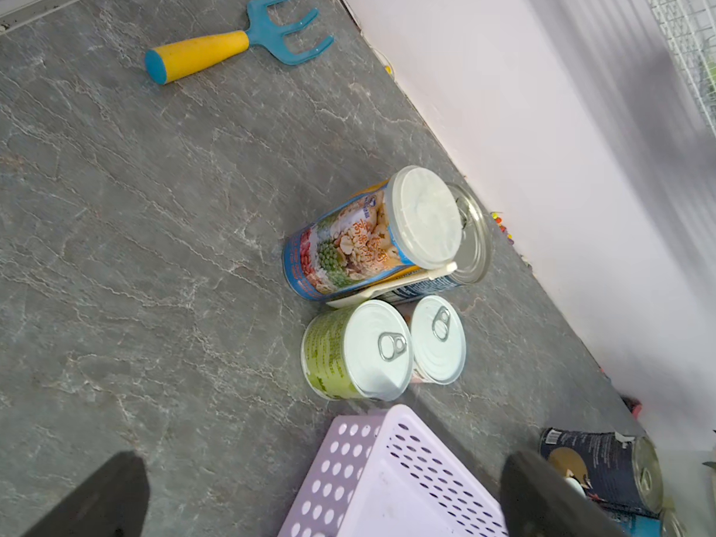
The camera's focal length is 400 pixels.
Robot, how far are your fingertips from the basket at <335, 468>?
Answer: 0.23 m, roughly.
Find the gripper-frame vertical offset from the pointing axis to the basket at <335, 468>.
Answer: Move 0.19 m down.
